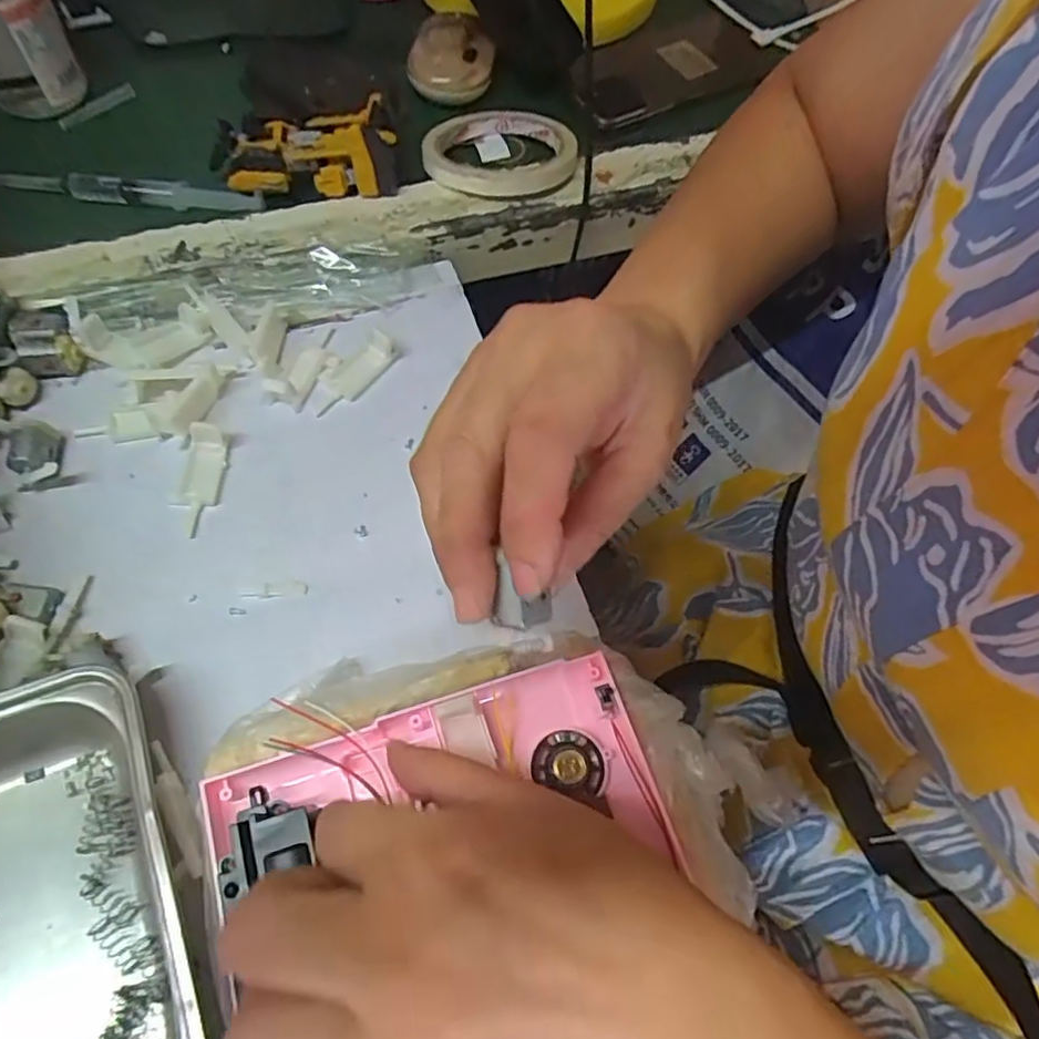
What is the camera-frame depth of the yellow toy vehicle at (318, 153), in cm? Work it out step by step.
Edges: (218, 172), (397, 135)
True span parallel to the image plane ≈ 11.4 cm
Span in the image = √((397 - 218)² + (172 - 135)²) = 183 px
Focal length ≈ 670 px
Depth = focal length × true span / span in the image = 670 × 11.4 / 183 = 41.7 cm
